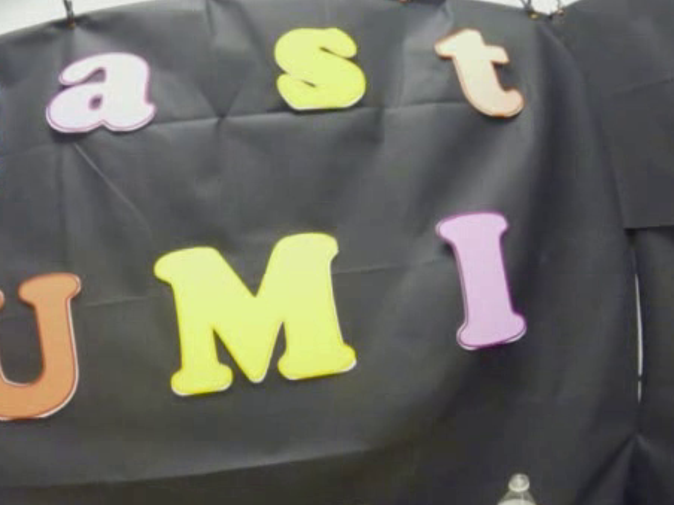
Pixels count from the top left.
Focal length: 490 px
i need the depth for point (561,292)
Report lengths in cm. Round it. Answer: 103 centimeters
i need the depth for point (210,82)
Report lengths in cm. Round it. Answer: 100 centimeters
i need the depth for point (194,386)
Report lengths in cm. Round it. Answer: 81 centimeters
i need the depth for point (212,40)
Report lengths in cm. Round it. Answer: 103 centimeters
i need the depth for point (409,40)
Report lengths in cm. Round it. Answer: 118 centimeters
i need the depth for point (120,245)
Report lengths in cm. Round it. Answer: 86 centimeters
